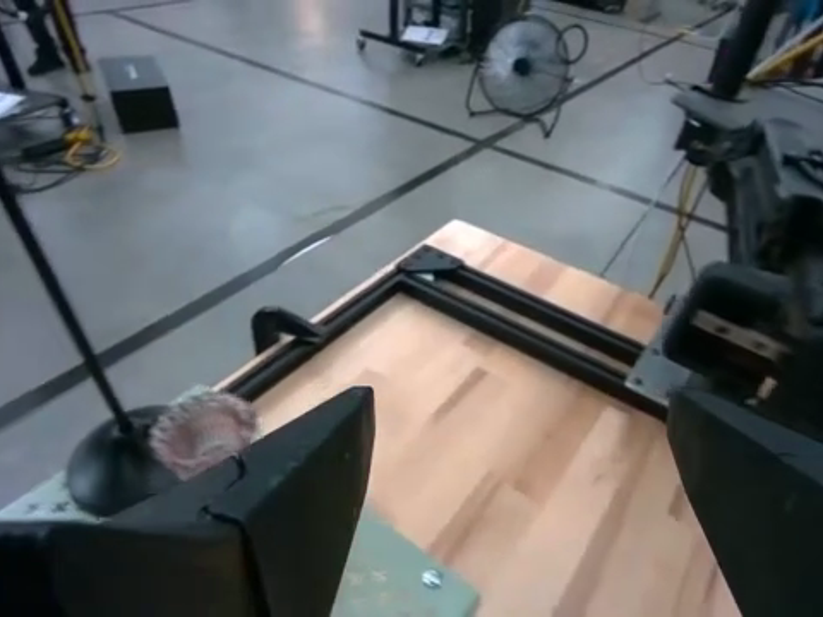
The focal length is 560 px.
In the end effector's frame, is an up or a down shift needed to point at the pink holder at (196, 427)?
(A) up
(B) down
B
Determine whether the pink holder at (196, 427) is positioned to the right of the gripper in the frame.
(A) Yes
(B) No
B
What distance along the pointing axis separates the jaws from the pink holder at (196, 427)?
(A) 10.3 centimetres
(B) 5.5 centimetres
A
